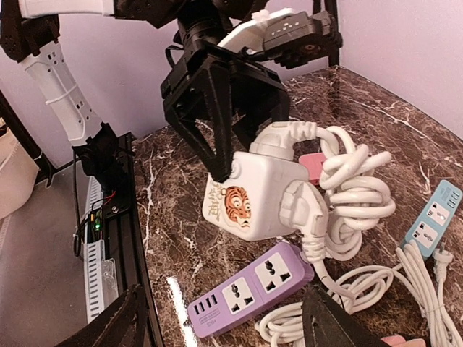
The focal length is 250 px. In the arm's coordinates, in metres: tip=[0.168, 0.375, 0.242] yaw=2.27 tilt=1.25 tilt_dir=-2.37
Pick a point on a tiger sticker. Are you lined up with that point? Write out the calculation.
Tiger sticker: pixel (236, 202)
Spot straight below the gripper: (267, 346)
Gap right in the picture: about 0.002 m
Gap up in the picture: about 0.071 m
Picture right, in the arm's axes = (cos(yaw), sin(yaw)) = (cos(2.27), sin(2.27)) = (-0.644, 0.765)
Picture up, in the arm's axes = (-sin(yaw), cos(yaw)) = (-0.765, -0.644)
Move = gap right * picture right + gap up * picture up = 0.002 * (-0.644, 0.765) + 0.071 * (-0.765, -0.644) = (-0.056, -0.044) m
Goal = tip + move = (0.168, 0.375) + (-0.056, -0.044) = (0.112, 0.331) m
Length of the move = sqrt((-0.056)^2 + (-0.044)^2) = 0.071 m
Lined up (within 0.02 m)? 0.071 >= 0.02, so no
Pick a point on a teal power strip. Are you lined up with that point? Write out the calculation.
Teal power strip: pixel (428, 229)
Spot straight below the gripper: (267, 346)
Gap right in the picture: about 0.249 m
Gap up in the picture: about 0.100 m
Picture right, in the arm's axes = (cos(yaw), sin(yaw)) = (cos(2.27), sin(2.27)) = (-0.644, 0.765)
Picture up, in the arm's axes = (-sin(yaw), cos(yaw)) = (-0.765, -0.644)
Move = gap right * picture right + gap up * picture up = 0.249 * (-0.644, 0.765) + 0.100 * (-0.765, -0.644) = (-0.237, 0.126) m
Goal = tip + move = (0.168, 0.375) + (-0.237, 0.126) = (-0.069, 0.501) m
Length of the move = sqrt((-0.237)^2 + 0.126^2) = 0.268 m
Lined up (within 0.02 m)? 0.268 >= 0.02, so no
